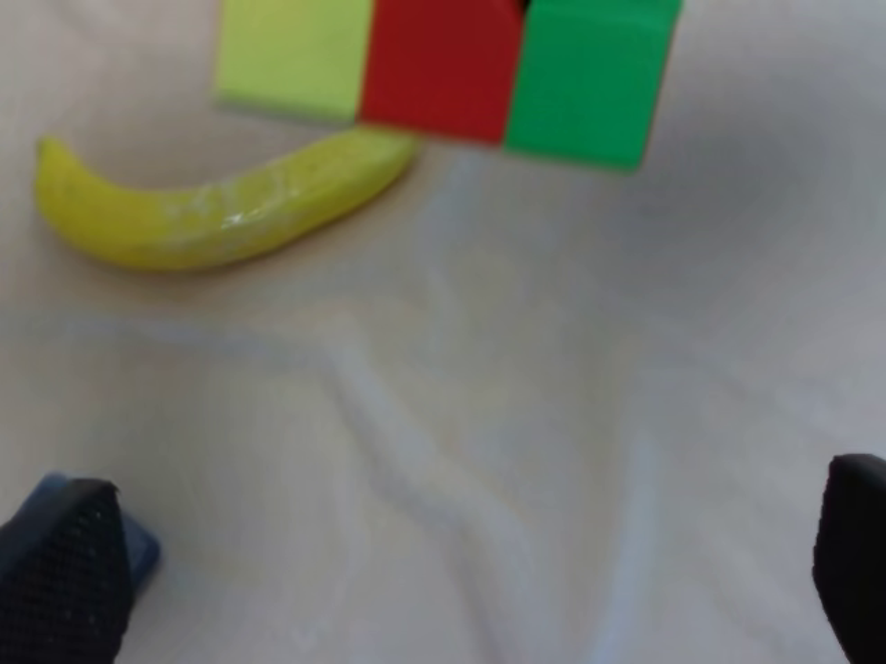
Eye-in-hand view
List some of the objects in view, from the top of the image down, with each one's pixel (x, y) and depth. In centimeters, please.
- yellow banana: [260, 210], 38.5 cm
- dark blue object: [143, 548], 36.0 cm

